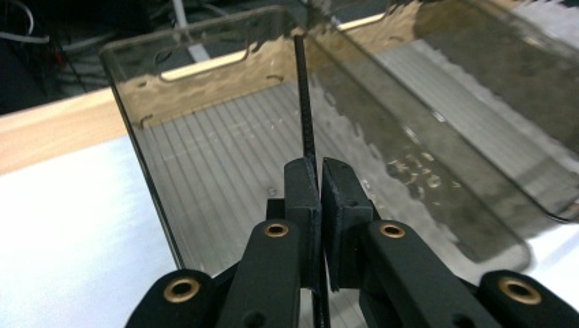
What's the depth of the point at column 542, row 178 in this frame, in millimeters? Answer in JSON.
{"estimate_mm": 269}
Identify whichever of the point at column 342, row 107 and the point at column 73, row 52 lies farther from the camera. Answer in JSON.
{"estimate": "point at column 73, row 52"}
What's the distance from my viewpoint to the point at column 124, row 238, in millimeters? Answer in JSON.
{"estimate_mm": 216}
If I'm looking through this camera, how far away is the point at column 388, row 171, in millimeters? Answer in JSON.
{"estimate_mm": 221}
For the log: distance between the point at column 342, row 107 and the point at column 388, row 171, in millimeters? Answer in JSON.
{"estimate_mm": 64}
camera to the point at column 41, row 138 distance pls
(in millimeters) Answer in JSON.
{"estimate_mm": 278}
